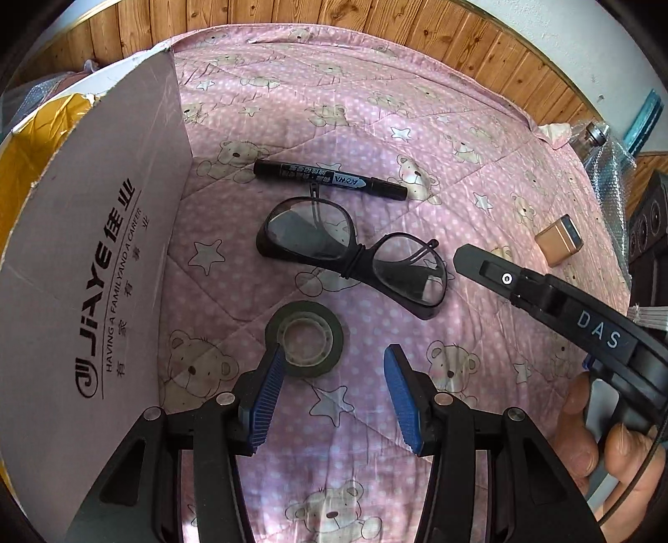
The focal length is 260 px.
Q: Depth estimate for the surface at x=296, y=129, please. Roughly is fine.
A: 9 inches.
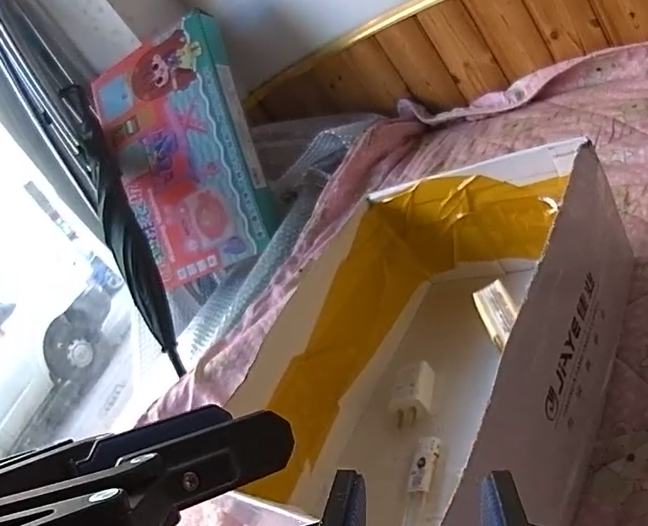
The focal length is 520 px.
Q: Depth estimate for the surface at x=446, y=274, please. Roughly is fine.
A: 20 inches.
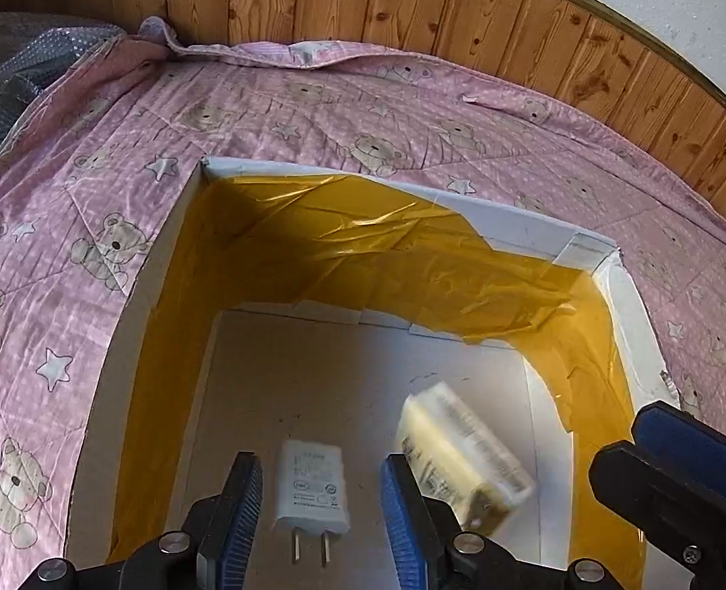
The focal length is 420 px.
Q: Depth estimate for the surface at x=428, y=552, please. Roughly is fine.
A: 3 inches.
